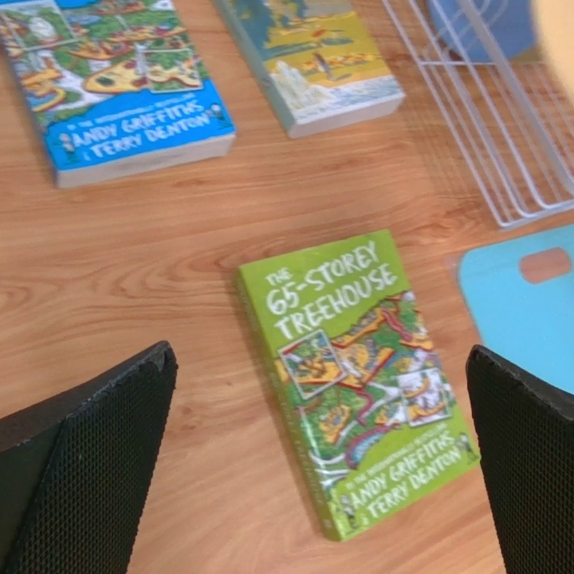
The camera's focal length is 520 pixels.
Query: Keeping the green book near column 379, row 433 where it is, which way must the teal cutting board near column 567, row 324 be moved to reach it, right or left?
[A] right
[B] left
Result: B
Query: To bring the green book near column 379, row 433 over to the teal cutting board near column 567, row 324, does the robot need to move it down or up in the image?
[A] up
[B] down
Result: A
